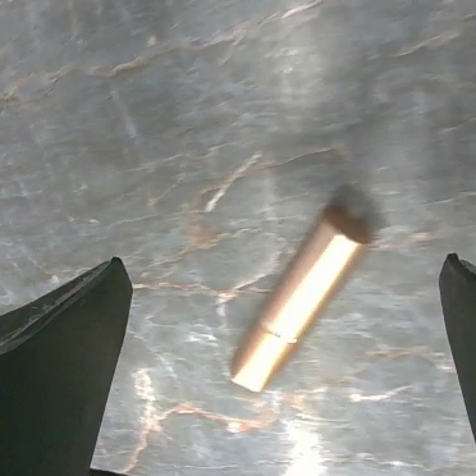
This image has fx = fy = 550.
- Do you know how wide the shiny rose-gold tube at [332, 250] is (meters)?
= 0.020
